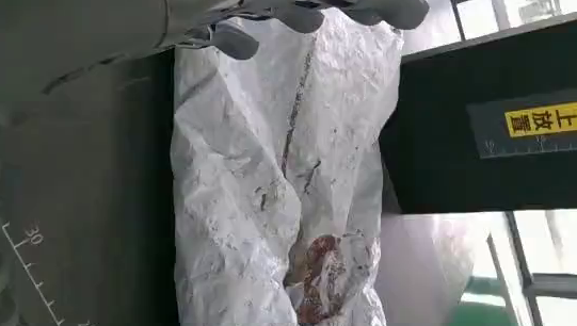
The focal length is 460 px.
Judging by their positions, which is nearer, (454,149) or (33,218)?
(33,218)

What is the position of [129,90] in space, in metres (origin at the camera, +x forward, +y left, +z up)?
(0.231, 0.079, 0.037)

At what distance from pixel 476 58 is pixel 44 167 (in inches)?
11.59

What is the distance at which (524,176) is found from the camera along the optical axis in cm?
35.3

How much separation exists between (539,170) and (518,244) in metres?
2.623

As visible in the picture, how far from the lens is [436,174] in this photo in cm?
39.9

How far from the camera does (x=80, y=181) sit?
0.207m

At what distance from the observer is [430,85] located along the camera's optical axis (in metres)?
0.367

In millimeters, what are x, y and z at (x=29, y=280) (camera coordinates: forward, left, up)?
(188, 102, -47)

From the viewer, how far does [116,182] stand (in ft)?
0.724

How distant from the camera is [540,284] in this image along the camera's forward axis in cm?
259.3

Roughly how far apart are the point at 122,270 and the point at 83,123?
70 mm

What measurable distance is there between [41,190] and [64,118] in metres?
0.032

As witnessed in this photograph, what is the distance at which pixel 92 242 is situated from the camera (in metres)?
0.208

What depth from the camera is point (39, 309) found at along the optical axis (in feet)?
0.624

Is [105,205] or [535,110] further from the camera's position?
[535,110]

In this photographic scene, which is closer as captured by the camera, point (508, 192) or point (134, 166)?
point (134, 166)

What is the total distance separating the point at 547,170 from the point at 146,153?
29.1 centimetres

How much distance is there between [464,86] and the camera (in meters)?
0.350

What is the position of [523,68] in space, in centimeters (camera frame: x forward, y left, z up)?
(31.9, -17.1, 6.9)

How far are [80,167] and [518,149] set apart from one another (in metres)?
0.306
